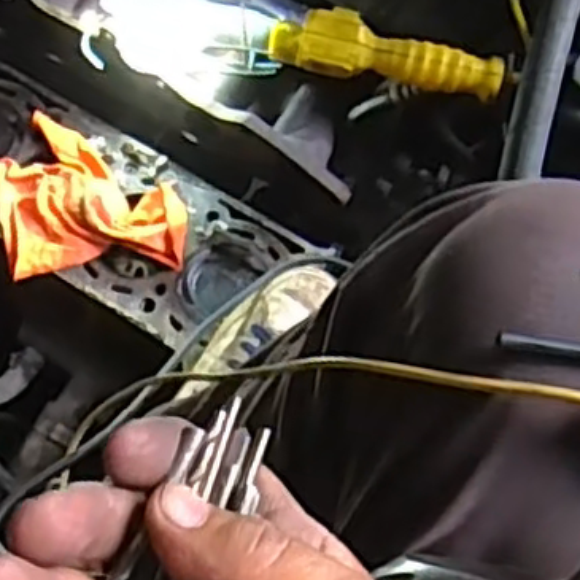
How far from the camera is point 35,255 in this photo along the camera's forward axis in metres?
0.780

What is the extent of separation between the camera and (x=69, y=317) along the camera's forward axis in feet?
2.785

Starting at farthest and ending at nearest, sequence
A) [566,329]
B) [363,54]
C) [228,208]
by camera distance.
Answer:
[228,208]
[363,54]
[566,329]

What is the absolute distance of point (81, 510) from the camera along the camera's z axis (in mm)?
237

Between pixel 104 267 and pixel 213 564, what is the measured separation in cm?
57.8

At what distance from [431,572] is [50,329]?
0.619 meters

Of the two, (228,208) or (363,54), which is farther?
(228,208)

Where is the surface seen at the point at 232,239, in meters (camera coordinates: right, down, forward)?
(-0.048, -0.043, 0.805)

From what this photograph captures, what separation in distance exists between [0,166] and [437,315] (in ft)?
1.870

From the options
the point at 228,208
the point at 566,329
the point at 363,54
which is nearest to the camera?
the point at 566,329

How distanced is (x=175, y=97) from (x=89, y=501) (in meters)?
0.598

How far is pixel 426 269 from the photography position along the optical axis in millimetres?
357

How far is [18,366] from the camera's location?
83.8 cm

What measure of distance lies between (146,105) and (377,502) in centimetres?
53.8

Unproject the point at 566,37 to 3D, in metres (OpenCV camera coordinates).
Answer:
(0.163, -0.149, 0.567)

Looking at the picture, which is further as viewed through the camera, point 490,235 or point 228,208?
point 228,208

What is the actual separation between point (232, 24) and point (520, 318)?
1.610ft

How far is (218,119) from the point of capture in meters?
0.779

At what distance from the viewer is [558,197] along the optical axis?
0.346 m

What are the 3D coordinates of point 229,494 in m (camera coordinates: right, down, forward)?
(-0.017, 0.056, 0.269)

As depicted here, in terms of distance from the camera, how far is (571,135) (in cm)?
70.0

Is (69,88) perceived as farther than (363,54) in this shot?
Yes

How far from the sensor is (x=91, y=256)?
2.606ft
